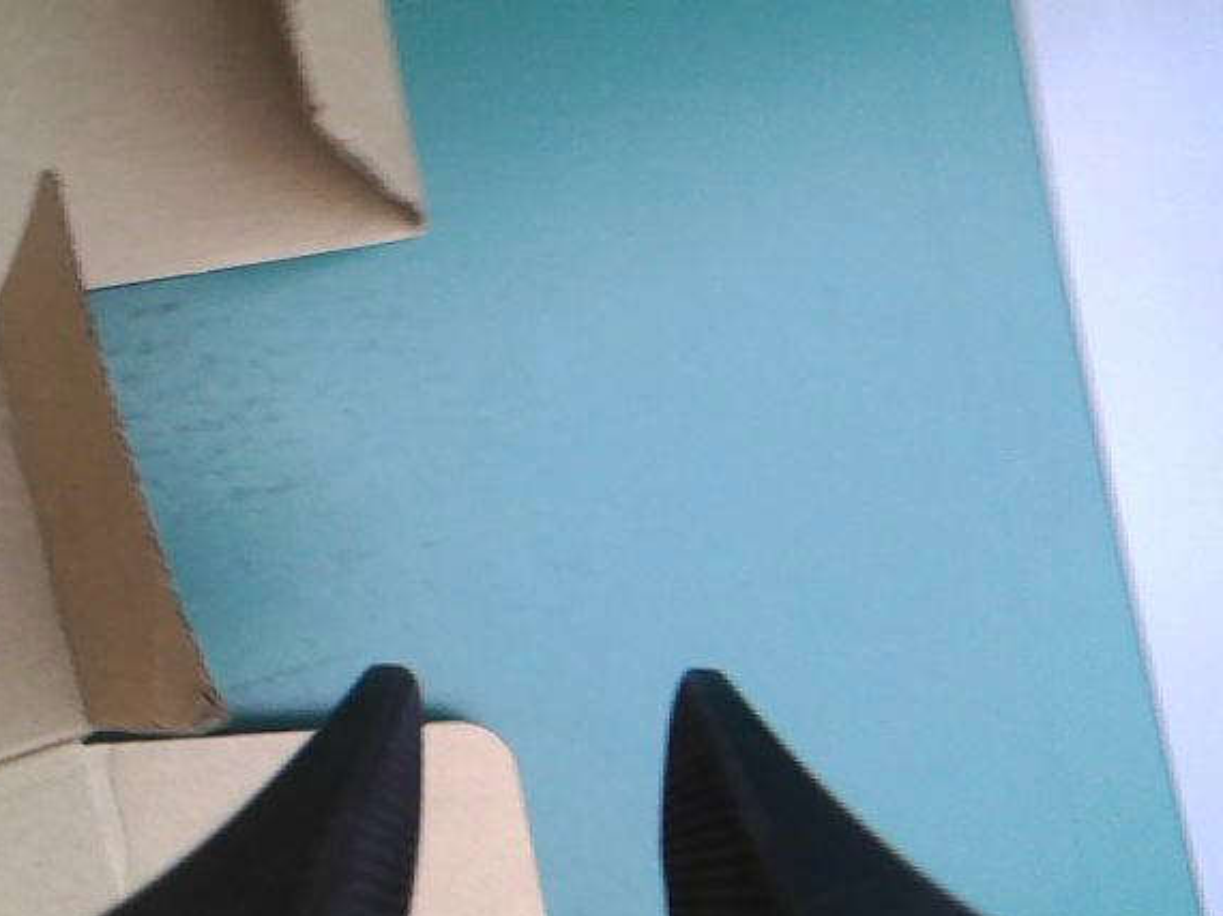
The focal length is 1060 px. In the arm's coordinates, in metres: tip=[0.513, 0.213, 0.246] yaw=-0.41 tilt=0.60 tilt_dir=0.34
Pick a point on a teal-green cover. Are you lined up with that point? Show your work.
Teal-green cover: pixel (711, 387)
Where the gripper would land, going straight down: (257, 613)
Error right in the picture: about 0.122 m
Error up in the picture: about 0.062 m
Picture right, in the arm's axes = (cos(yaw), sin(yaw)) = (cos(-0.41), sin(-0.41)) = (0.917, -0.399)
Picture up, in the arm's axes = (-sin(yaw), cos(yaw)) = (0.399, 0.917)
Move = error right * picture right + error up * picture up = 0.122 * (0.917, -0.399) + 0.062 * (0.399, 0.917) = (0.137, 0.008) m
New position = tip + move = (0.513, 0.213) + (0.137, 0.008) = (0.650, 0.221) m
Distance to move = sqrt(0.137^2 + 0.008^2) = 0.137 m
Lined up (within 0.02 m)? 0.137 >= 0.02, so no
